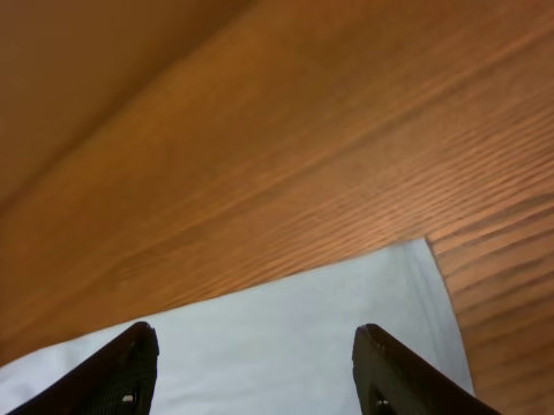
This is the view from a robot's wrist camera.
Q: Which has the larger depth value, the spot at <91, 304> or the spot at <309, 107>?
A: The more distant is the spot at <91, 304>.
Q: In three-dimensional space, how far apart are the spot at <230, 392> and the spot at <230, 148>?
A: About 19.0 centimetres, straight-line.
Q: Tell me how far into the scene the spot at <391, 256> sits, measured from the camera.
A: About 24.4 centimetres.
Q: Is the spot at <404, 19> in front of the spot at <230, 148>, as seen from the camera? (yes/no)
A: Yes
Q: Guess how far the spot at <284, 143> is from the lens.
A: The spot at <284, 143> sits about 29.1 centimetres away.
Q: Depth of the spot at <230, 392> from the viewer?
A: 27.3 centimetres or so.
Q: How far do you reckon the spot at <391, 256> is from the spot at <404, 19>?
A: Somewhere around 16.7 centimetres.
